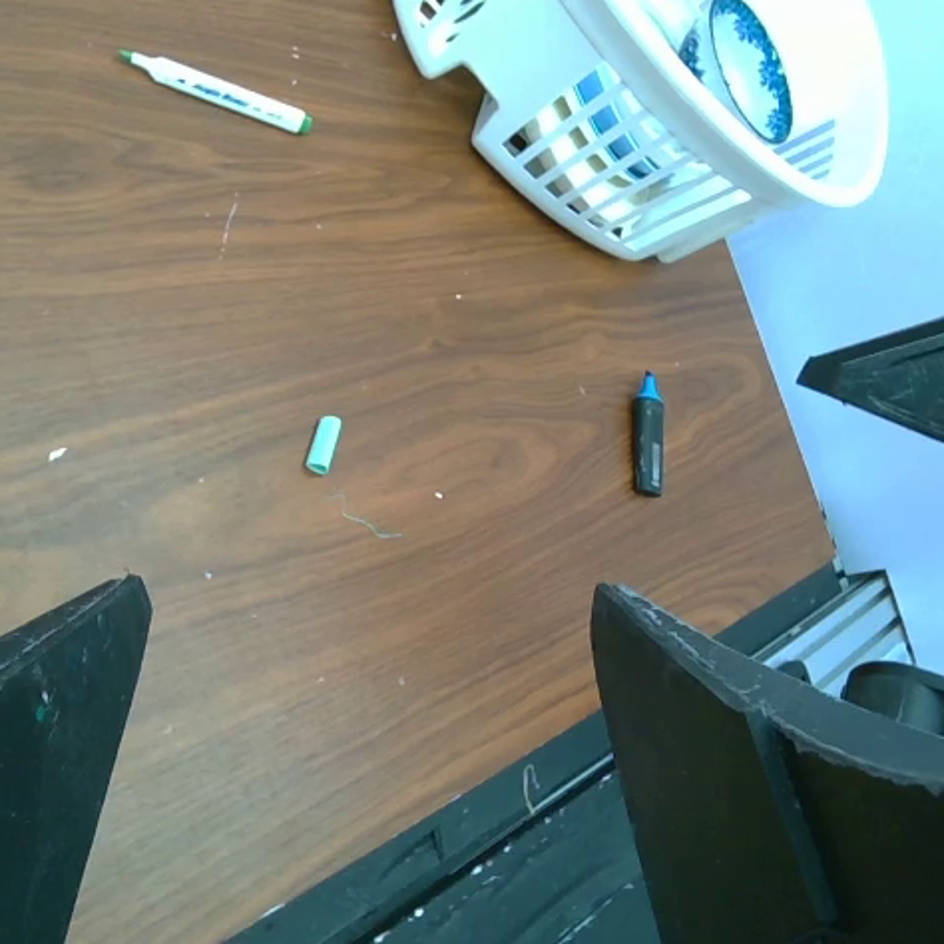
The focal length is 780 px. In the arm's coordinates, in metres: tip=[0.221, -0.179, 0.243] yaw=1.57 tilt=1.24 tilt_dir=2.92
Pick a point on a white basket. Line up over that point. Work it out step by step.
White basket: pixel (584, 76)
Spot straight below the gripper: (85, 675)
Gap right in the image: about 0.226 m
Gap up in the image: about 0.368 m
Image right, in the arm's axes = (cos(yaw), sin(yaw)) = (cos(1.57), sin(1.57)) = (0.001, 1.000)
Image up, in the arm's axes = (-sin(yaw), cos(yaw)) = (-1.000, 0.001)
Move = gap right * image right + gap up * image up = 0.226 * (0.001, 1.000) + 0.368 * (-1.000, 0.001) = (-0.368, 0.226) m
Goal = tip + move = (0.221, -0.179) + (-0.368, 0.226) = (-0.147, 0.047) m
Distance to move = sqrt((-0.368)^2 + 0.226^2) = 0.432 m
Lined up to begin with (within 0.02 m)? 0.432 >= 0.02, so no
